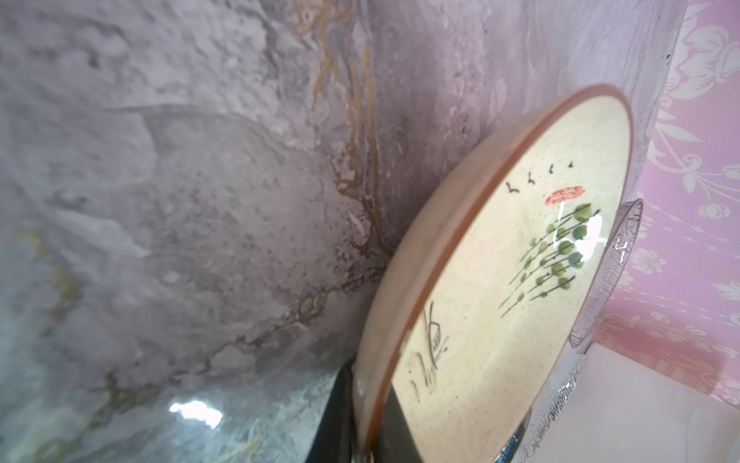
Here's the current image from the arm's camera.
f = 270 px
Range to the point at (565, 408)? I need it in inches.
18.7 in
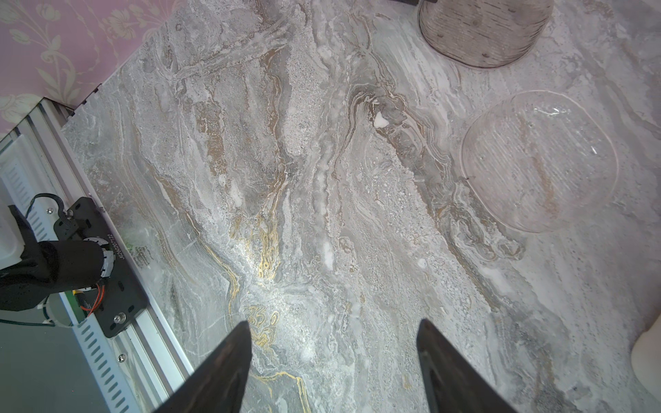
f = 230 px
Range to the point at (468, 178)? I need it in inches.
11.1 in
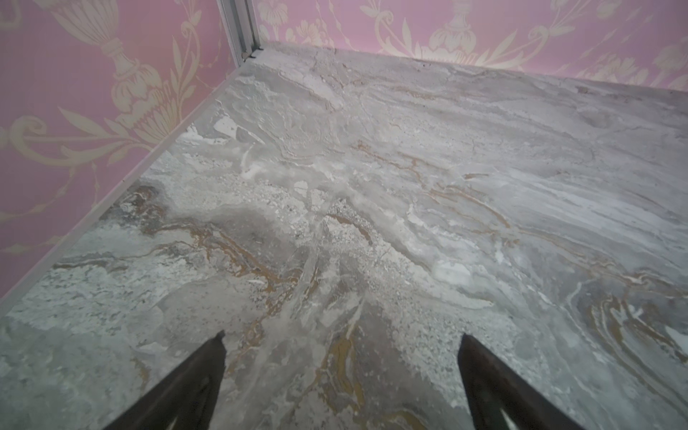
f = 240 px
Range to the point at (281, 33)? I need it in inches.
15.5 in
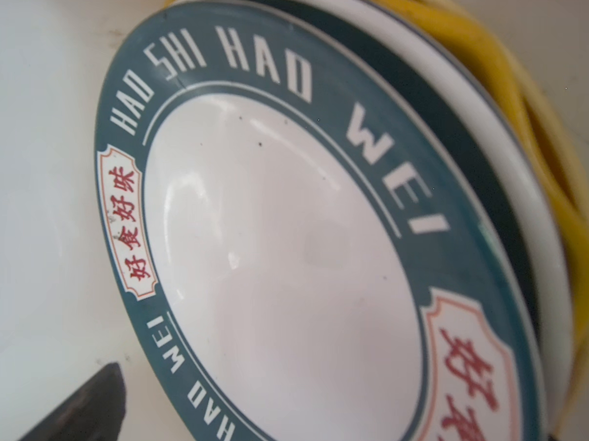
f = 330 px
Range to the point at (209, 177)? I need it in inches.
4.5 in
